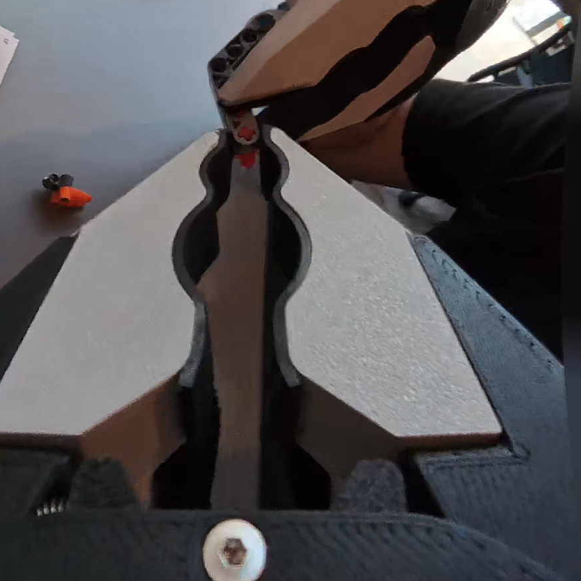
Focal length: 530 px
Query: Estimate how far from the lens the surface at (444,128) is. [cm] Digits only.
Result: 42
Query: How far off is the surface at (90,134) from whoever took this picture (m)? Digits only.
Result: 0.35
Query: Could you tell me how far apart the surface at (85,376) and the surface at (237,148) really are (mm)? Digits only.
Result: 90
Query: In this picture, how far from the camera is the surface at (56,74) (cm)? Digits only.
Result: 34
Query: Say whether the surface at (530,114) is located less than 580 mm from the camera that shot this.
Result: yes
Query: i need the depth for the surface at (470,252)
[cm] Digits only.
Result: 40
